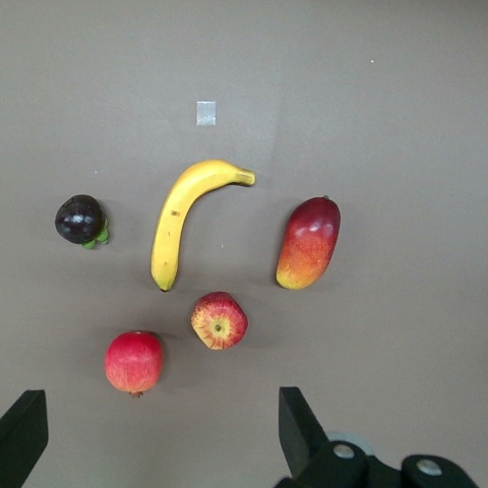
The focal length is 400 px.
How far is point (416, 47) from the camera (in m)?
0.48
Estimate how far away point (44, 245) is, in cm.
53.7
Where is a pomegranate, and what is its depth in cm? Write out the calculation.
Location: (133, 356)
Opposite edges: (134, 330), (134, 397)
Span in the image = 397 − 330 = 67 px
Real span ≈ 8.7 cm
Distance from the camera = focal length × real span ÷ span in the image = 400 × 8.7 ÷ 67 = 51.9 cm
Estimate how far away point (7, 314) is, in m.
0.55
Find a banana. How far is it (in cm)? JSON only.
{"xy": [203, 177], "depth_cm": 47.9}
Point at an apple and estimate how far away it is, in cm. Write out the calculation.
Location: (220, 320)
Opposite edges: (200, 299), (237, 343)
Span in the image = √((237 − 200)² + (343 − 299)²) = 57 px
Real span ≈ 7.0 cm
Distance from the camera = focal length × real span ÷ span in the image = 400 × 7.0 ÷ 57 = 49.1 cm
